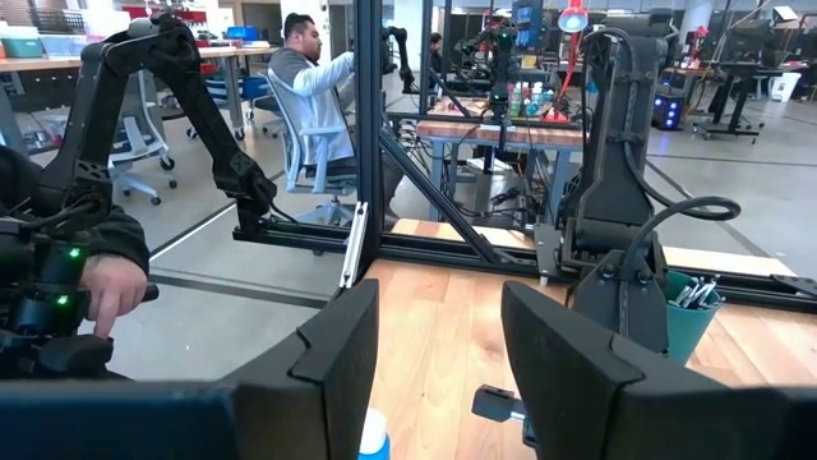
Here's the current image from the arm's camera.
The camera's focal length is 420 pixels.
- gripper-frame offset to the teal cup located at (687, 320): 11 in right, 7 in down and 11 in forward.
